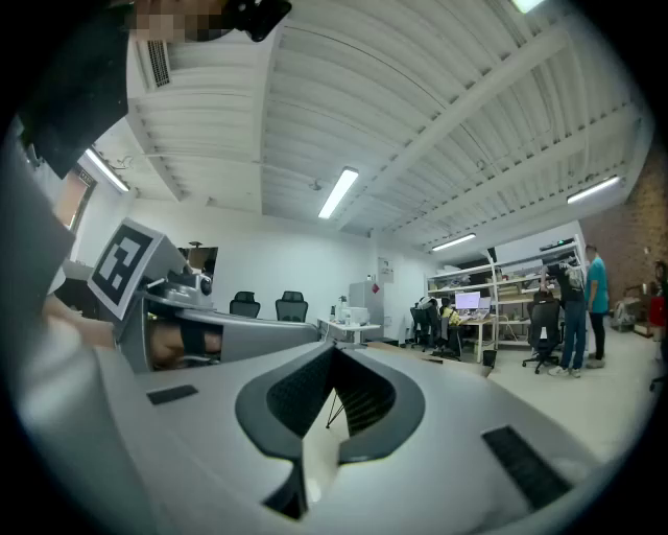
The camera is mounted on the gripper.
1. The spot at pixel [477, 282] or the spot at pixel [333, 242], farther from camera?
the spot at pixel [477, 282]
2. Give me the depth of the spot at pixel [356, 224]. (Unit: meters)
~3.63 meters
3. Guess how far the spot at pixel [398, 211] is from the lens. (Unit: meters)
~3.00 meters
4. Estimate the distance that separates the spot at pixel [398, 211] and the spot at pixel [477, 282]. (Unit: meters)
~3.97 meters
